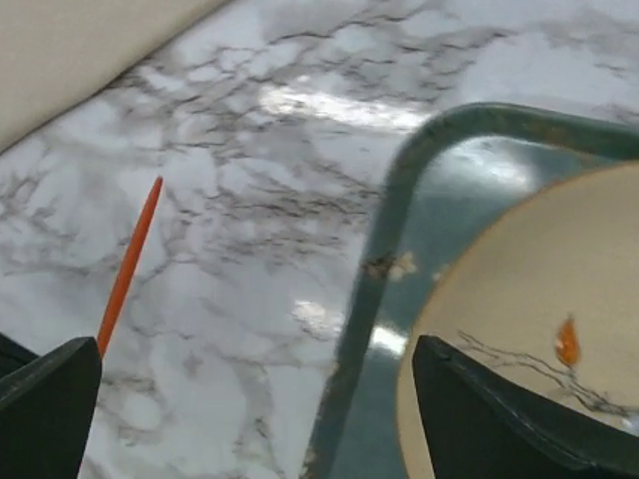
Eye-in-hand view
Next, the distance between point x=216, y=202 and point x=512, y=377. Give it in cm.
About 19.0 cm
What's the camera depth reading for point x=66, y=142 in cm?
About 40.8 cm
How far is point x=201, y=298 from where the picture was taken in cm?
About 35.8 cm
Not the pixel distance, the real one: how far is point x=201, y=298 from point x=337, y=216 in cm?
About 10.6 cm
